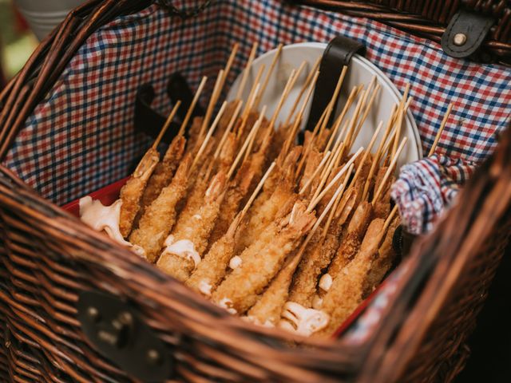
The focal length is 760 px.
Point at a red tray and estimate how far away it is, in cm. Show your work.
Pixel: (112, 196)
Edges: (91, 194), (359, 313)
Size in pixels = √((359 - 91)² + (313 - 194)²) = 293 px
Physical size ≈ 31.2 cm
Depth = focal length · physical size / size in pixels = 760 · 31.2 / 293 = 80.9 cm
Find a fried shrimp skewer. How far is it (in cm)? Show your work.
Pixel: (284, 280)
Edges: (259, 321), (340, 187)
Size in pixels = √((340 - 259)² + (321 - 187)²) = 157 px
Physical size ≈ 14.5 cm
Depth = focal length · physical size / size in pixels = 760 · 14.5 / 157 = 70.2 cm
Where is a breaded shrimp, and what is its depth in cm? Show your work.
Pixel: (351, 281)
Edges: (324, 335), (382, 219)
Size in pixels = √((382 - 324)² + (335 - 219)²) = 130 px
Physical size ≈ 12.2 cm
Depth = focal length · physical size / size in pixels = 760 · 12.2 / 130 = 71.3 cm
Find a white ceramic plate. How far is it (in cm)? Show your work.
Pixel: (350, 80)
Edges: (254, 61), (415, 125)
Size in pixels = √((415 - 254)² + (125 - 61)²) = 173 px
Physical size ≈ 19.3 cm
Depth = focal length · physical size / size in pixels = 760 · 19.3 / 173 = 84.8 cm
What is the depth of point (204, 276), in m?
0.721
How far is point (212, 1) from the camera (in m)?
0.910
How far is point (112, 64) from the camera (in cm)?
80.9
